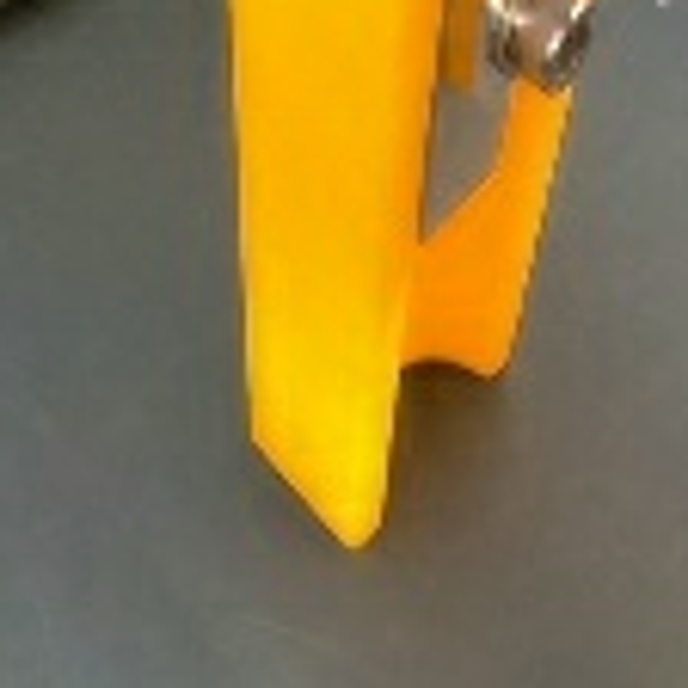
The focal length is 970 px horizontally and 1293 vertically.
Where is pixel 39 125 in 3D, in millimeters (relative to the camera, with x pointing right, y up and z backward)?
(-73, 39, -227)

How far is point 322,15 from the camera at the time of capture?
11.7 centimetres

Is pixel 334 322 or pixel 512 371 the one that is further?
pixel 512 371

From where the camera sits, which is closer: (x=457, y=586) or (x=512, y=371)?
(x=457, y=586)

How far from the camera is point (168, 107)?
23.1 centimetres

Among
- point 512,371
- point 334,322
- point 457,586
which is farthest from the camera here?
point 512,371

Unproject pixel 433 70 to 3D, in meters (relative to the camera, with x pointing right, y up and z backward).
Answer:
(0.011, 0.025, -0.116)

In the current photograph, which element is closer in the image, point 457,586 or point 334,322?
point 334,322

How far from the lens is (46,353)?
0.195 m

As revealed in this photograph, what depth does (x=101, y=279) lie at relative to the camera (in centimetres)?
20.5

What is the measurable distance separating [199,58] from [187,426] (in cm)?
8.5

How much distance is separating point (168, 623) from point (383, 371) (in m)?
0.053

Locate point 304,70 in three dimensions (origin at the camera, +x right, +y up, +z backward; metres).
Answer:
(-0.005, 0.027, -0.124)

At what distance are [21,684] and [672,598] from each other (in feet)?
0.370

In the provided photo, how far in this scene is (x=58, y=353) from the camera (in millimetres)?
195

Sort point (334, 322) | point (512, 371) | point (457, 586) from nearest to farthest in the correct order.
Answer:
point (334, 322) → point (457, 586) → point (512, 371)

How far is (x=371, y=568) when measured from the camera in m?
0.173

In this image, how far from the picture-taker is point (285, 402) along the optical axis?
0.547ft

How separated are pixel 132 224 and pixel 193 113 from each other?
0.029m

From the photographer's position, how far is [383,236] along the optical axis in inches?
5.10

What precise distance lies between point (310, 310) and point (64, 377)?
68 mm

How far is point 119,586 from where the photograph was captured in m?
0.171

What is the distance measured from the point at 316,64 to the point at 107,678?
8.8 cm
